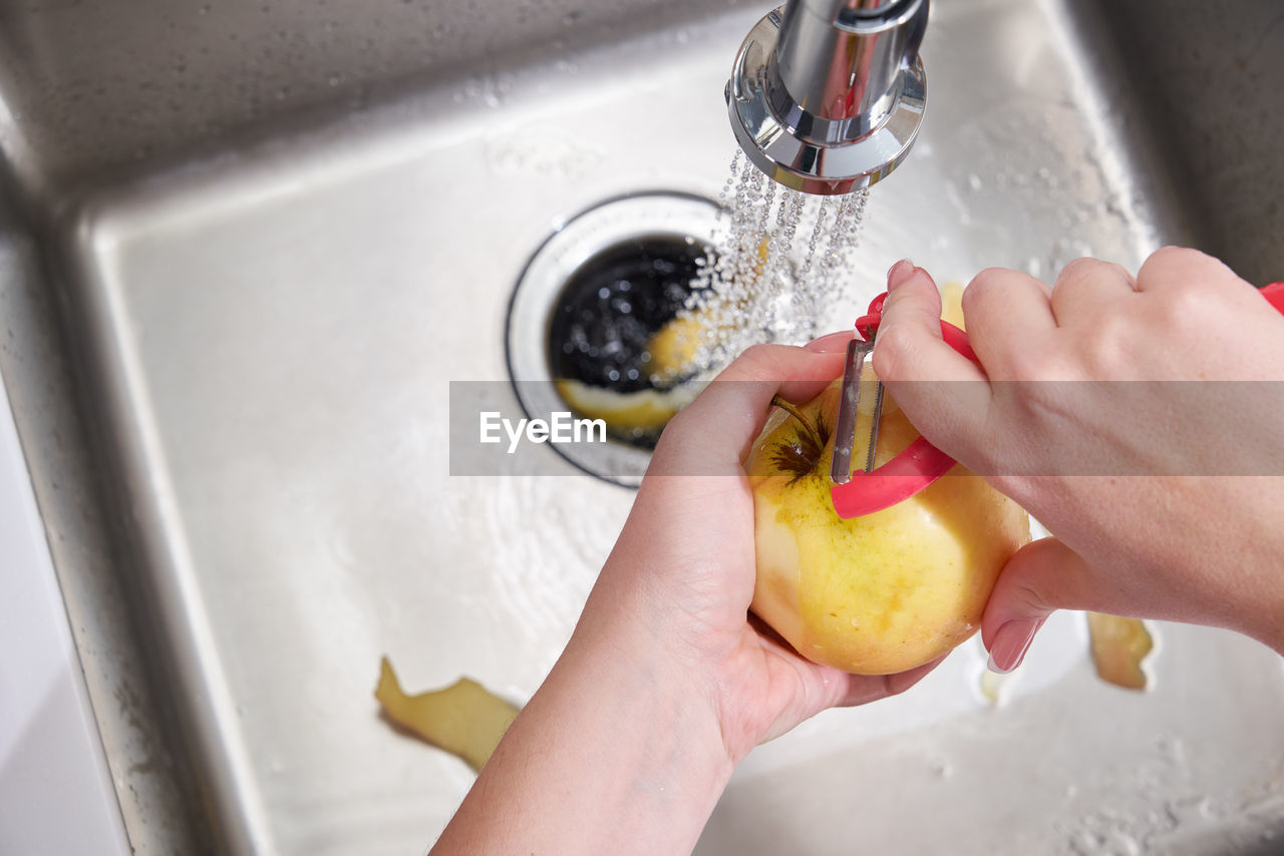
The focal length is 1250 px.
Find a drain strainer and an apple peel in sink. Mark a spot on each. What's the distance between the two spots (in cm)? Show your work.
Drain strainer: at (608, 321), depth: about 47.4 cm
Apple peel in sink: at (448, 715), depth: about 45.1 cm
Gap across the image: about 15.5 cm
Depth gap = 47.4 - 45.1 = 2.3 cm
Straight-line distance = sqrt(gap across the image^2 + depth gap^2) = sqrt(15.5^2 + 2.3^2) = 15.7 cm
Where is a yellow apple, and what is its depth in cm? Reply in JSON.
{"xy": [870, 556], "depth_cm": 33.0}
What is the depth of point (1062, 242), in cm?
49.8
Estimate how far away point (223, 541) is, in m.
0.46
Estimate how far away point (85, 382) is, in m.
0.46
